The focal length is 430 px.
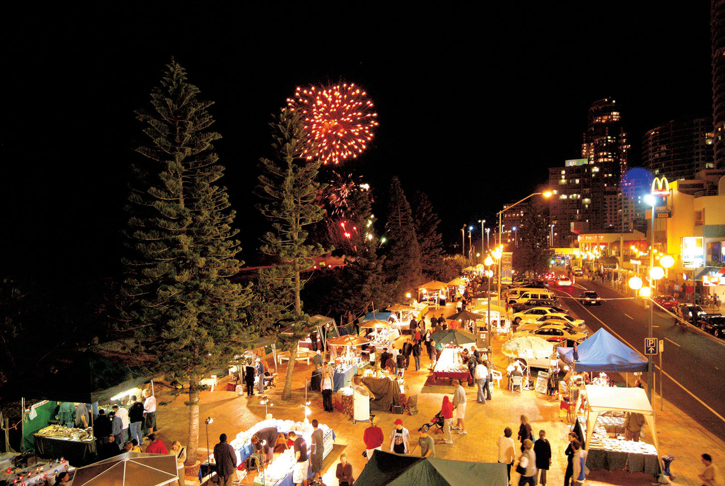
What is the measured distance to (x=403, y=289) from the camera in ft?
108

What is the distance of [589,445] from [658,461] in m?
1.35

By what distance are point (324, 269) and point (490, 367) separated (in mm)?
23795

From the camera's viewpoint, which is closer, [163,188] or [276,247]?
[163,188]

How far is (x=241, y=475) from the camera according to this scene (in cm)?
938

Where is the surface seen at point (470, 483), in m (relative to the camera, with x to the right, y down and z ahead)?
(1.56, 3.48, 6.18)

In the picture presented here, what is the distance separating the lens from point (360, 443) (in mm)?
11203

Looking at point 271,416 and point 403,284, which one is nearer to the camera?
point 271,416

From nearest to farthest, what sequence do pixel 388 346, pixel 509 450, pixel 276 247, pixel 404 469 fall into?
pixel 404 469 → pixel 509 450 → pixel 276 247 → pixel 388 346

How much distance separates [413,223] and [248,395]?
3435 centimetres

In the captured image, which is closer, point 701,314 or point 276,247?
point 276,247

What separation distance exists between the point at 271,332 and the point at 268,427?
745 cm

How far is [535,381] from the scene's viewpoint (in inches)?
636

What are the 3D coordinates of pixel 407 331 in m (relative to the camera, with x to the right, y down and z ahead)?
(2.84, 5.54, 26.84)

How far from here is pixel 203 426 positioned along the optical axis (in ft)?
43.6

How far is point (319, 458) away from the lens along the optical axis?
9133 millimetres

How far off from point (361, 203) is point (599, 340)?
16.9 m

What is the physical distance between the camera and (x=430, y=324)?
28125 mm

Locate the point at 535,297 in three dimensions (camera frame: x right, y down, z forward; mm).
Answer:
(14690, 4621, 36219)

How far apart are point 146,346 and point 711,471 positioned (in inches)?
483

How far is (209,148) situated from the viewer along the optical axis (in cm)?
1185

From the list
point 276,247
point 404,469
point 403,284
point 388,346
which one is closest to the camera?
point 404,469

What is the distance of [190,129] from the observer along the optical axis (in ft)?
36.8
